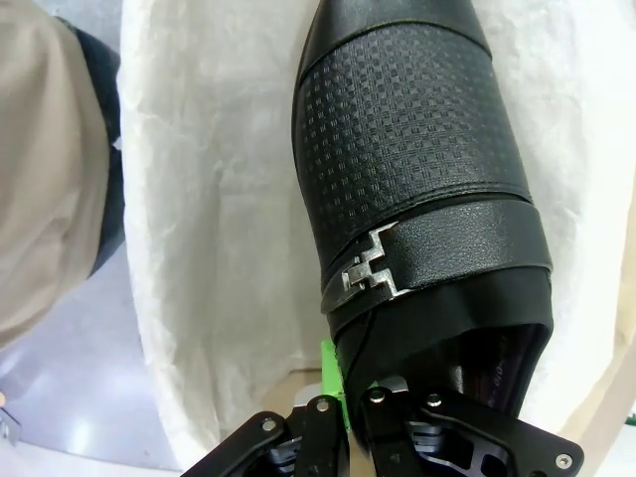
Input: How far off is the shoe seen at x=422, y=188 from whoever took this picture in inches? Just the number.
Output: 4
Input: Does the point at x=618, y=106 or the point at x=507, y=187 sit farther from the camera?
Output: point at x=618, y=106
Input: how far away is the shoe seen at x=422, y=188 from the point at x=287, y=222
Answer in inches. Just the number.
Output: 5
